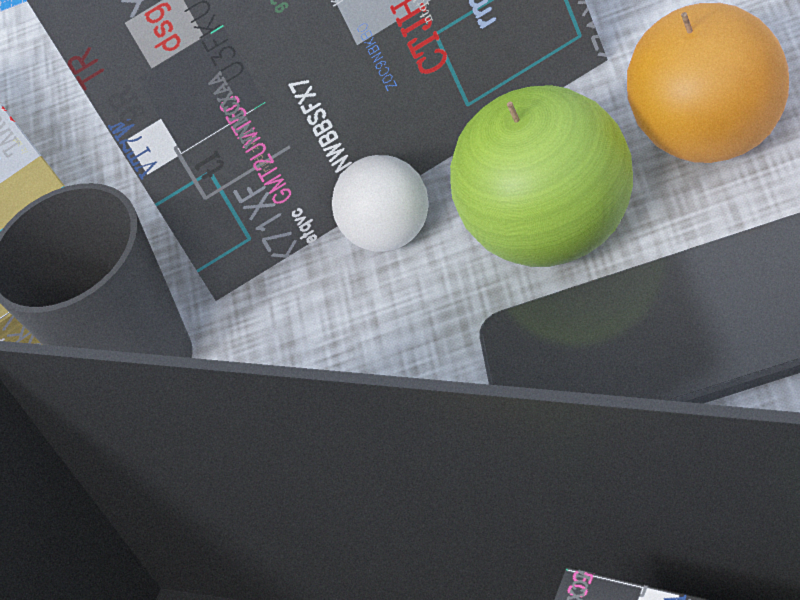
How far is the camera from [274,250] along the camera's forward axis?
3.510 ft

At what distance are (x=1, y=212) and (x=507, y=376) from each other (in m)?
0.273

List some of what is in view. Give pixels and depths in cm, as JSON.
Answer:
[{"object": "ball", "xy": [380, 203], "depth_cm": 102.6}]

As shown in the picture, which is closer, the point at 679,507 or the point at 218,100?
the point at 679,507

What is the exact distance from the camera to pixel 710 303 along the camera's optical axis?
3.173 feet

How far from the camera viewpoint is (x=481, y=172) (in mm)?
977

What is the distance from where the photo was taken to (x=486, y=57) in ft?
3.456

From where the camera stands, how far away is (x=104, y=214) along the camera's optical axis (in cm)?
103.1

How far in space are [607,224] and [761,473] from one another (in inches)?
10.14

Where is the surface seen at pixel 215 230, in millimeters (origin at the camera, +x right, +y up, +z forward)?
(-82, 31, 1048)

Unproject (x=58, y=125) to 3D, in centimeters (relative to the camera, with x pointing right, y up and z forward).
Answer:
(-17.2, 8.8, 118.9)

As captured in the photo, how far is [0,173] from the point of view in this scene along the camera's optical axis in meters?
1.122

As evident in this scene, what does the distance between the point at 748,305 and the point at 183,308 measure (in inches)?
10.57

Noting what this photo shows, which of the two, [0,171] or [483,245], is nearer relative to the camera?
[483,245]

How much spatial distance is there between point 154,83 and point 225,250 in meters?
0.103

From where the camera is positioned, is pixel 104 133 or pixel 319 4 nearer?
pixel 319 4

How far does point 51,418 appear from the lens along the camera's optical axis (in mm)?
882

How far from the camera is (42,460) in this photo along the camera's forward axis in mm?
897
